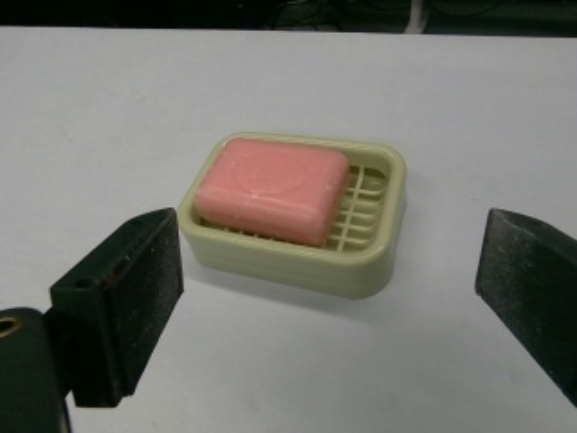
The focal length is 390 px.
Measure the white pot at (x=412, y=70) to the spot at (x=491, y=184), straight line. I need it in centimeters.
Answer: I don't see any white pot in this image.
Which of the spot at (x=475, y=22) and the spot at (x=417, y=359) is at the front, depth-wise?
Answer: In the depth comparison of the spot at (x=475, y=22) and the spot at (x=417, y=359), the closer one is the spot at (x=417, y=359).
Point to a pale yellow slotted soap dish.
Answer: (x=375, y=244)
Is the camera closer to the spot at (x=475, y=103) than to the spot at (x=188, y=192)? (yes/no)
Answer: no
